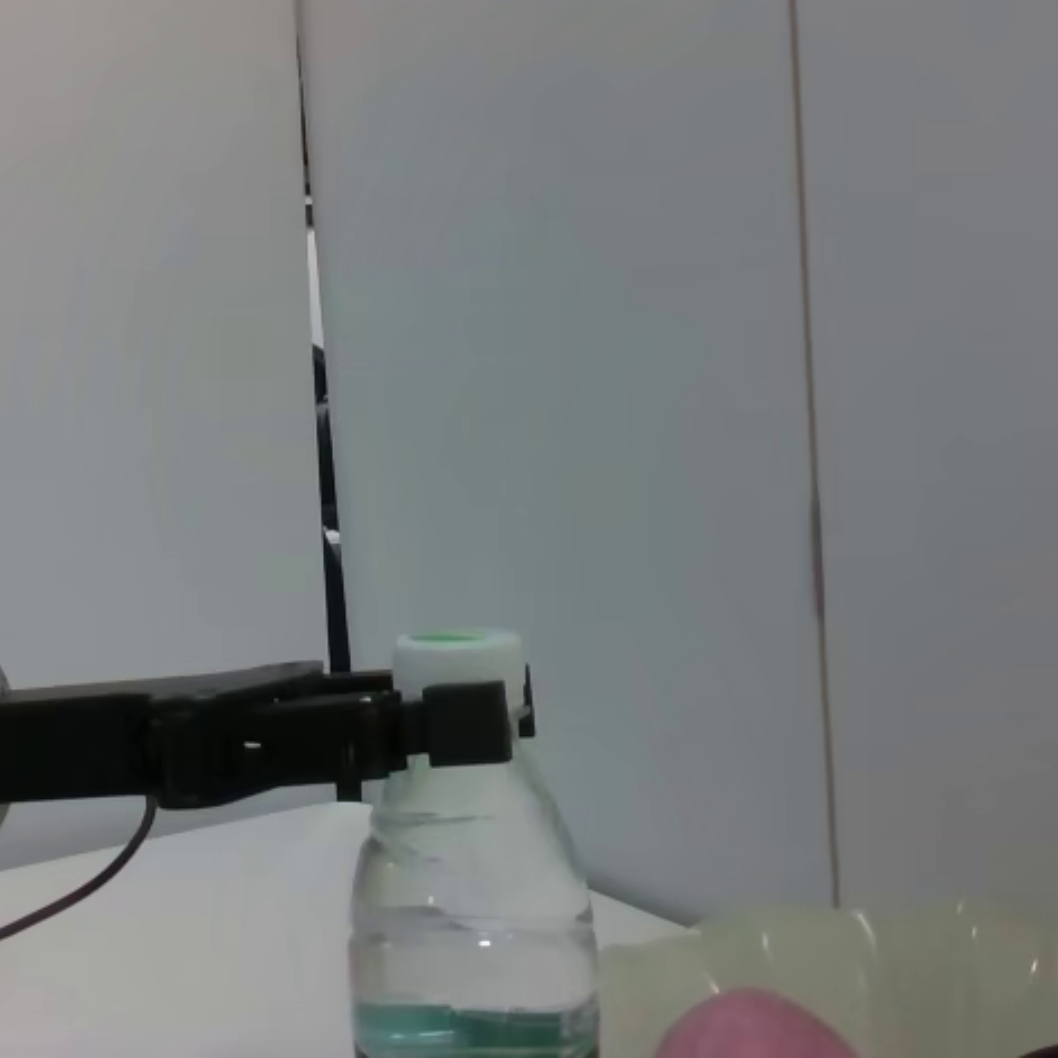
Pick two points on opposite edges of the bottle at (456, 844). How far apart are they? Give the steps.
True size ≈ 4.7 cm
Edge pixels: (365, 844), (569, 844)
Size in the image = 569 - 365 = 204 px
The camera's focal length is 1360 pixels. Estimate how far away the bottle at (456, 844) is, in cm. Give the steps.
Depth = focal length · true size / size in the image = 1360 · 4.7 / 204 = 31.3 cm
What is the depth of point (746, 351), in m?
0.58
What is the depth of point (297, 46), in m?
0.88
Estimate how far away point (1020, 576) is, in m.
0.48
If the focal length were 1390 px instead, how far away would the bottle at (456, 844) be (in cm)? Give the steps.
Depth = focal length · true size / size in the image = 1390 · 4.7 / 204 = 32.0 cm
